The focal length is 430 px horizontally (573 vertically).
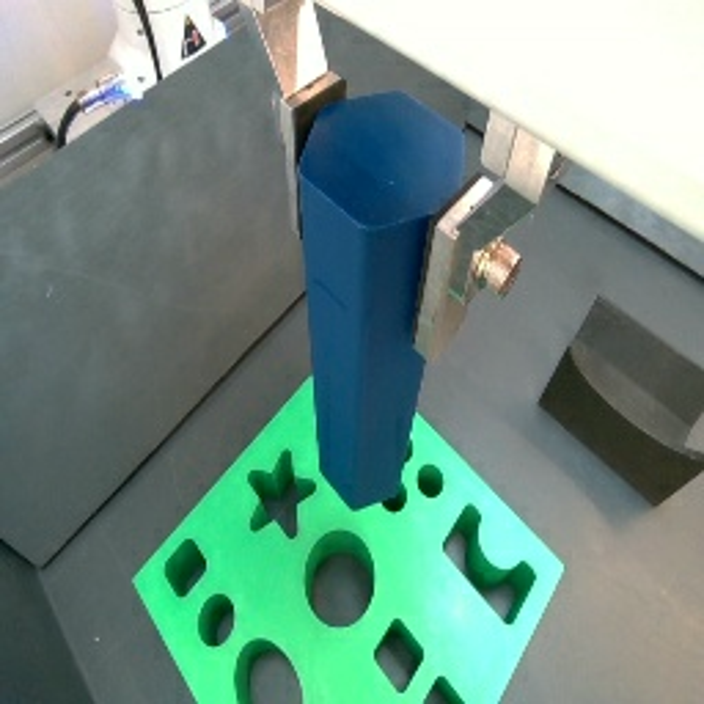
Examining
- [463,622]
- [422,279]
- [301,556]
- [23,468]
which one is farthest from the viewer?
[23,468]

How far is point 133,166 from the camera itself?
0.383 meters

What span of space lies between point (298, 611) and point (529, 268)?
385mm

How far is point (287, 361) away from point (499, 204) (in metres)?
0.368

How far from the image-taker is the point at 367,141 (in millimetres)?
136

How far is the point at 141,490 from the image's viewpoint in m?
0.402

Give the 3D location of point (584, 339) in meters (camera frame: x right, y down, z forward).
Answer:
(0.250, -0.012, 0.444)

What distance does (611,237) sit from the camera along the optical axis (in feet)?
1.713

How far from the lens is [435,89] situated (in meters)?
0.583

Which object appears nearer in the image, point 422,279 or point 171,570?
point 422,279

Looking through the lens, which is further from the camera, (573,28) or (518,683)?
(518,683)

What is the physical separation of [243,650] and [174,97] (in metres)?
0.362

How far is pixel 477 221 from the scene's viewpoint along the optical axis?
0.365 ft

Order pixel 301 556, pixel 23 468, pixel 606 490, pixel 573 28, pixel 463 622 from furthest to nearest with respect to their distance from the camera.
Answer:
pixel 606 490, pixel 23 468, pixel 301 556, pixel 463 622, pixel 573 28

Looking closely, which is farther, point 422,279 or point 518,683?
point 518,683

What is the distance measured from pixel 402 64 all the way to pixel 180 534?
48.5 cm

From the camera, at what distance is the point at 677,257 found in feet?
1.625

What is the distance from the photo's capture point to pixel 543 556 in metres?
0.320

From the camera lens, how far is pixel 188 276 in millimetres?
418

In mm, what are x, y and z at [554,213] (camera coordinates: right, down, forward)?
(267, -135, 542)

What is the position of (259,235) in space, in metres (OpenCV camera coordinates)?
(-0.089, -0.096, 0.457)

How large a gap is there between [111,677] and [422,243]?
1.198ft

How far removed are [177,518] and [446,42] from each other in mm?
387
